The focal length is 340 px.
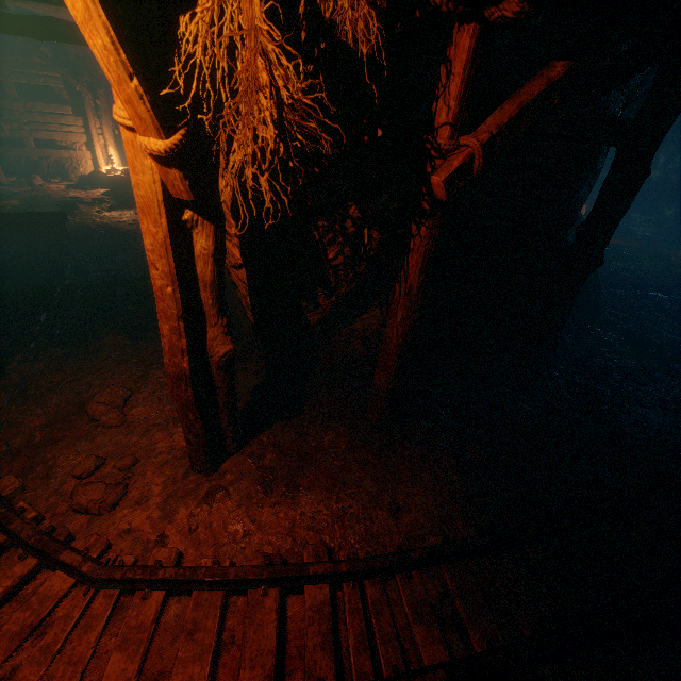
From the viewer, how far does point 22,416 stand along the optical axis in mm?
3729

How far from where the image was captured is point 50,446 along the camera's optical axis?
3406 millimetres

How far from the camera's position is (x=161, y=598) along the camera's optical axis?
2.45m

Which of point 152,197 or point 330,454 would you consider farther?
point 330,454

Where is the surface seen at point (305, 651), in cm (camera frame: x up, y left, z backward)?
(-210, 23, -230)

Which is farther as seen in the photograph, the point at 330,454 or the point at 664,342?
the point at 664,342

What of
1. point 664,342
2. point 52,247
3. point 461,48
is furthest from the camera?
point 52,247

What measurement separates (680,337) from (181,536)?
371 inches

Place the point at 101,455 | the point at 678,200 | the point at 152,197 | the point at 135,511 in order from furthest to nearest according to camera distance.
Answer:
the point at 678,200
the point at 101,455
the point at 135,511
the point at 152,197

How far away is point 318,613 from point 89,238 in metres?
8.96

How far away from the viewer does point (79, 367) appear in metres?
4.47

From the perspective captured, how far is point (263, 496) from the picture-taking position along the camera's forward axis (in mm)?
3236

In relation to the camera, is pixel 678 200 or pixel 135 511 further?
pixel 678 200

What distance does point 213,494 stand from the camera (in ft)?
10.4

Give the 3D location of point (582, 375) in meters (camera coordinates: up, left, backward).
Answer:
(-0.54, -3.81, -5.36)

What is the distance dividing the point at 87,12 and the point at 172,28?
316 millimetres

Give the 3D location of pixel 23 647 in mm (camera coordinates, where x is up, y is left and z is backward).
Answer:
(-1983, 2045, -2199)

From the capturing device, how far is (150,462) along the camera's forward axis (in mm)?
3467

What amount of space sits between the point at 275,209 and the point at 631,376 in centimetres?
609

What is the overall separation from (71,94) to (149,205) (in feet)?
46.7

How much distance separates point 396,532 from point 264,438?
164 centimetres

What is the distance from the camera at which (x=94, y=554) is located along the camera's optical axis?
8.63 feet

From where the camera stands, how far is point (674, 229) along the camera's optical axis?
15164 mm
